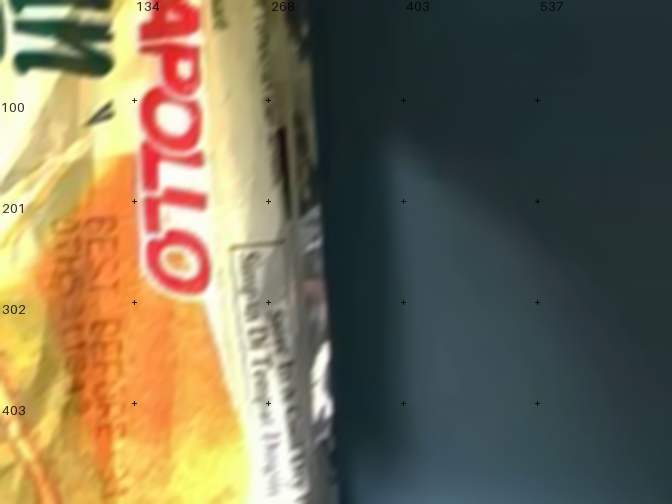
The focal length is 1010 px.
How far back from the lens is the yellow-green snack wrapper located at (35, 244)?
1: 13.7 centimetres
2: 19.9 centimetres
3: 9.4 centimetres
3: 9.4 centimetres

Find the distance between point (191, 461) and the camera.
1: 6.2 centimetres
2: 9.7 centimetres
2: 9.7 centimetres

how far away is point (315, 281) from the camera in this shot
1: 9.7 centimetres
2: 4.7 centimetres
1: 9.7 centimetres

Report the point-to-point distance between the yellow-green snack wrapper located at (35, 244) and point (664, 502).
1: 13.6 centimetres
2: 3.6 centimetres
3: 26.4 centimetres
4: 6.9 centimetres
4: 6.9 centimetres

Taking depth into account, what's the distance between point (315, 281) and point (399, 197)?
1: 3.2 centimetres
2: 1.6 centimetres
2: 1.6 centimetres

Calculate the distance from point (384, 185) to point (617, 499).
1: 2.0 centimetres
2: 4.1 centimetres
2: 4.1 centimetres

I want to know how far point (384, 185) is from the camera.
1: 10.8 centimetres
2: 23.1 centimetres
1: 10.8 centimetres

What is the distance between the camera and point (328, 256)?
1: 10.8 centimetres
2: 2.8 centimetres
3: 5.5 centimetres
1: 10.8 centimetres

